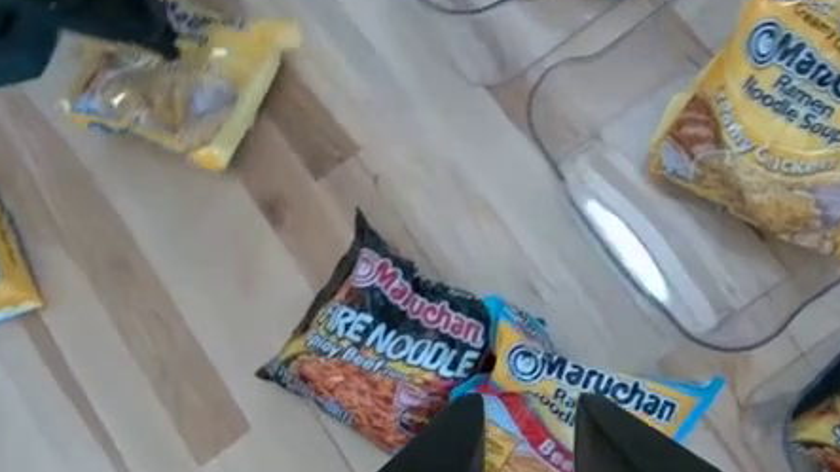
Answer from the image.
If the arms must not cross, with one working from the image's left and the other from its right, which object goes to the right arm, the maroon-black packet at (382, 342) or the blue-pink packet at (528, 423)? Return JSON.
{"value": "the blue-pink packet"}
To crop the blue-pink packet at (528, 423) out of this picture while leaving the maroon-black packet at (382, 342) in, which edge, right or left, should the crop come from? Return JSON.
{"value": "right"}
